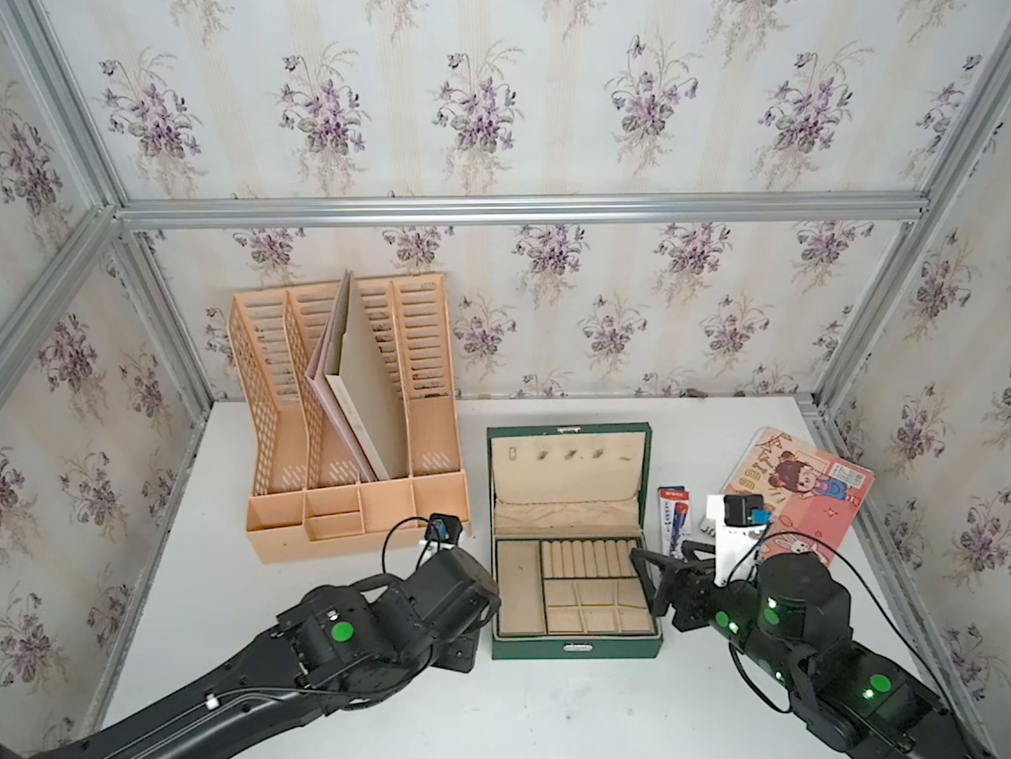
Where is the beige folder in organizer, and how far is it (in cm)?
(358, 383), 101.1 cm
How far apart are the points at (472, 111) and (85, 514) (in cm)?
78.0
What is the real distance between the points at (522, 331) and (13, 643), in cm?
85.8
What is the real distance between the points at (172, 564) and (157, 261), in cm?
47.9
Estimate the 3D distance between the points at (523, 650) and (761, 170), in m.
0.772
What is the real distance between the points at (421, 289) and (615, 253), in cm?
32.4
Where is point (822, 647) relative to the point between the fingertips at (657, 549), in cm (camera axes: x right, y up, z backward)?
8.4, -5.3, 20.7
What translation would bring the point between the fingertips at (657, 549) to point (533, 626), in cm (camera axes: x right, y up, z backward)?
-13.2, -12.6, -15.2
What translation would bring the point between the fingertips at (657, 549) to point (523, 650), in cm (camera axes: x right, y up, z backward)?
-14.6, -15.6, -14.0
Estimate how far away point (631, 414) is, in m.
1.218
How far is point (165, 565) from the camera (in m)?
1.027
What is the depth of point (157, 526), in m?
1.099
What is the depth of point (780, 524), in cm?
105.6
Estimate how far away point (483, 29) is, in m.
0.823
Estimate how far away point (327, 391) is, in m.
0.852
